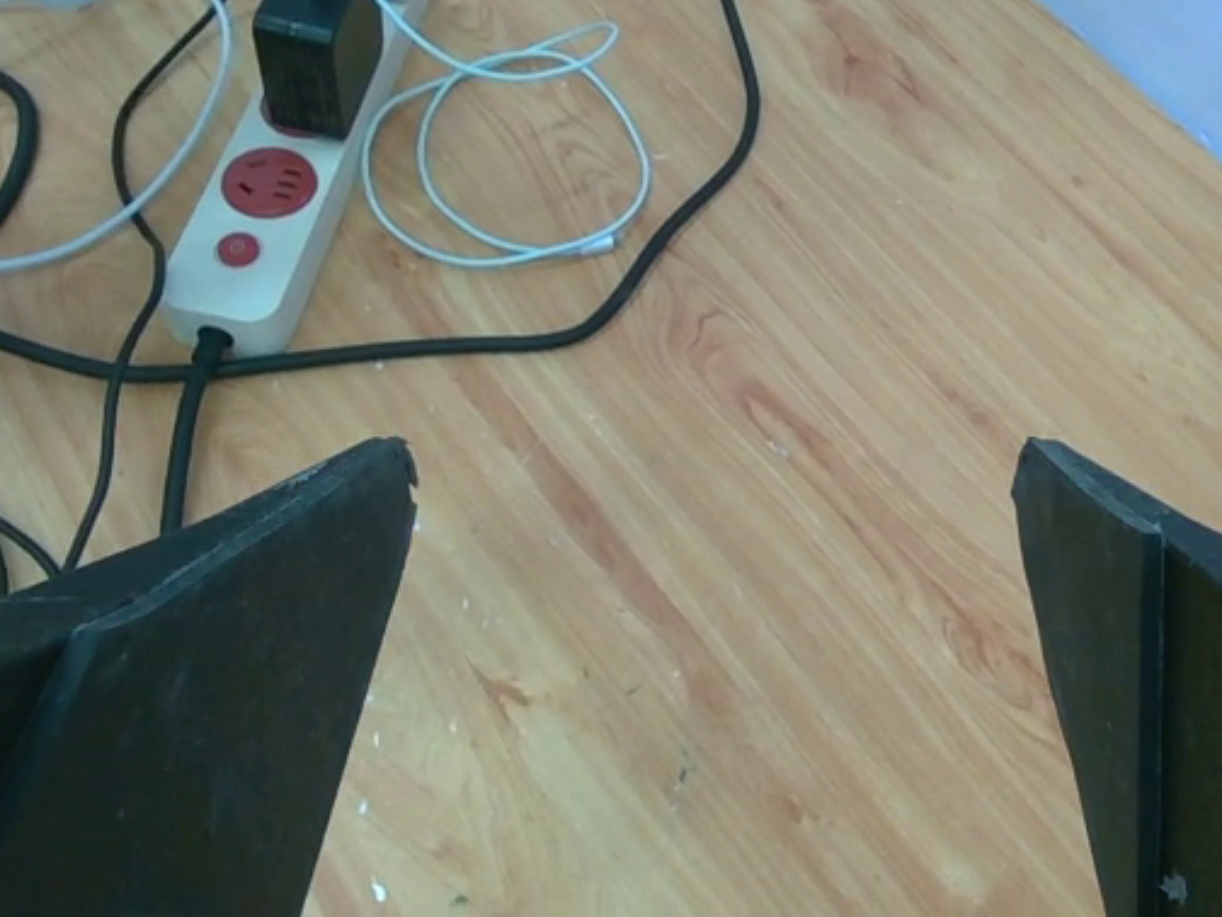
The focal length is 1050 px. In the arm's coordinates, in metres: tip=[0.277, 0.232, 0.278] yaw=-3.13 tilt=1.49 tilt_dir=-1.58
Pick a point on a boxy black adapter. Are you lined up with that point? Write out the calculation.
Boxy black adapter: pixel (313, 18)
Where the gripper would land if lowered straight down: (546, 815)
Error right in the image ≈ -0.126 m
Error up in the image ≈ 0.254 m
Image right, in the arm's axes = (cos(yaw), sin(yaw)) = (cos(-3.13), sin(-3.13)) = (-1.000, -0.012)
Image up, in the arm's axes = (-sin(yaw), cos(yaw)) = (0.012, -1.000)
Move = error right * image right + error up * image up = -0.126 * (-1.000, -0.012) + 0.254 * (0.012, -1.000) = (0.129, -0.252) m
Goal = tip + move = (0.277, 0.232) + (0.129, -0.252) = (0.406, -0.020) m
Distance to move = sqrt(0.129^2 + (-0.252)^2) = 0.283 m
Lined up (within 0.02 m)? 0.283 >= 0.02, so no
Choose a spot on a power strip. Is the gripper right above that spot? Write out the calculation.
Power strip: pixel (265, 219)
Where the gripper would land if lowered straight down: (546, 815)
Error right in the image ≈ -0.140 m
Error up in the image ≈ 0.209 m
Image right, in the arm's axes = (cos(yaw), sin(yaw)) = (cos(-3.13), sin(-3.13)) = (-1.000, -0.012)
Image up, in the arm's axes = (-sin(yaw), cos(yaw)) = (0.012, -1.000)
Move = error right * image right + error up * image up = -0.140 * (-1.000, -0.012) + 0.209 * (0.012, -1.000) = (0.143, -0.207) m
Goal = tip + move = (0.277, 0.232) + (0.143, -0.207) = (0.420, 0.025) m
Distance to move = sqrt(0.143^2 + (-0.207)^2) = 0.252 m
Lined up (within 0.02 m)? 0.252 >= 0.02, so no
